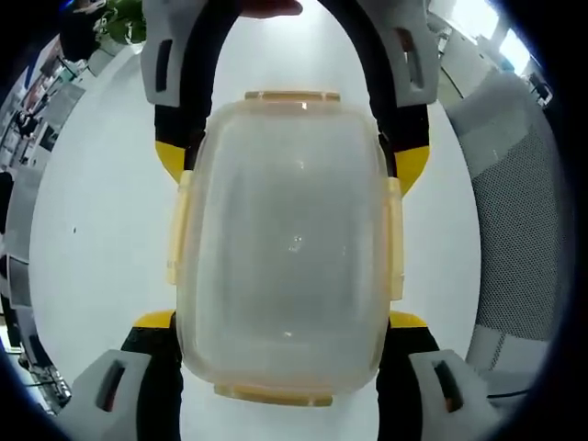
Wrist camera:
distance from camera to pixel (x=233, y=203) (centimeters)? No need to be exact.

14 cm

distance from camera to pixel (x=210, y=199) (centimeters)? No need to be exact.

14 cm

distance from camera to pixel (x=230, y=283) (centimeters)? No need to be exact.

13 cm

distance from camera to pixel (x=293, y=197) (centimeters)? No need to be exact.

14 cm

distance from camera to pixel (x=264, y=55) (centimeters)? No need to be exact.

22 cm

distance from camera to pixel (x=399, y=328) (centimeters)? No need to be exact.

8 cm

